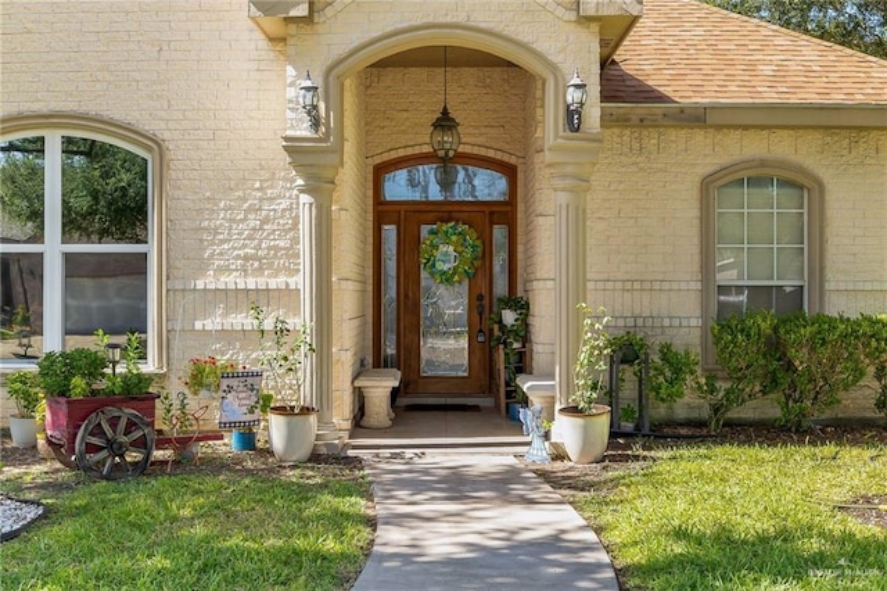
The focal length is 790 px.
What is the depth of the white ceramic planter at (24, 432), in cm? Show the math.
Edge pixels: (22, 417), (22, 448)
Real size ≈ 30.1 cm
Size in pixels = 448 − 417 = 31 px
Distance = focal length × real size ÷ size in pixels = 790 × 30.1 ÷ 31 = 767.1 cm
